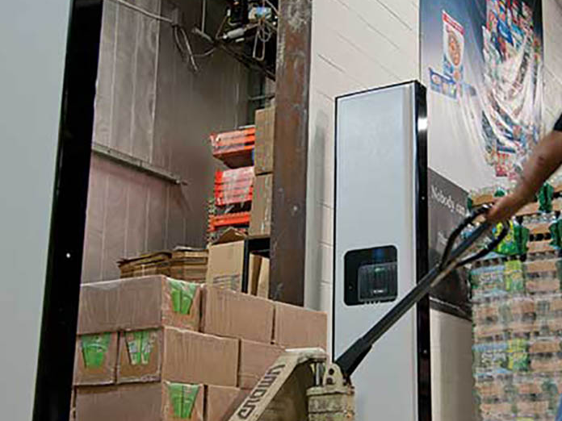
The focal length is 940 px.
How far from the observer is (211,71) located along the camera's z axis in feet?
36.0

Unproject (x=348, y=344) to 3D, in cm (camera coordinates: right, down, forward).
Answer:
(35, 70, 488)

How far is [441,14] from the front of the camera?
756cm

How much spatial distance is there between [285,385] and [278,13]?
2.77m

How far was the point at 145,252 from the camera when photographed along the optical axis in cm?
942

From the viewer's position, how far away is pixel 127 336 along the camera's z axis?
13.0 ft

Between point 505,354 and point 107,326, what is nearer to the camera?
point 107,326

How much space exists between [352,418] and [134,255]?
559 centimetres

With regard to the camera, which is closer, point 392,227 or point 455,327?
point 392,227

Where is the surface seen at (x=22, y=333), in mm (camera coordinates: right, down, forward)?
(-703, 337, 2633)

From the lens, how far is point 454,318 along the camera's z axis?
6.99 metres

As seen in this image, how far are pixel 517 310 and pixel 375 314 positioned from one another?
175 cm

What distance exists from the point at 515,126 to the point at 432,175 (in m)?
2.43

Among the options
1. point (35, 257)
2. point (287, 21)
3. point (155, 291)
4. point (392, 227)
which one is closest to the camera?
point (35, 257)

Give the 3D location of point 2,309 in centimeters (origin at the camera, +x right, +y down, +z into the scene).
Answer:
(-77, 28, 270)

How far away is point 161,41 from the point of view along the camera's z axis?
10.2 meters

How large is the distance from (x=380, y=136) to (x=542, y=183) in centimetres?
203

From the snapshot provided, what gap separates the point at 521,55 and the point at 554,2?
205 cm

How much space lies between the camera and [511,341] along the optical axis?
20.3 feet

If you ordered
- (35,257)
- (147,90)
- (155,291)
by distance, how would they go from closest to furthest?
(35,257)
(155,291)
(147,90)

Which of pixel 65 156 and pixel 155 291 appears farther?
pixel 155 291

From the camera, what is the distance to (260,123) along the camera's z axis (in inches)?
239

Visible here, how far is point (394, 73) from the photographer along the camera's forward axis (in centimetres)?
681
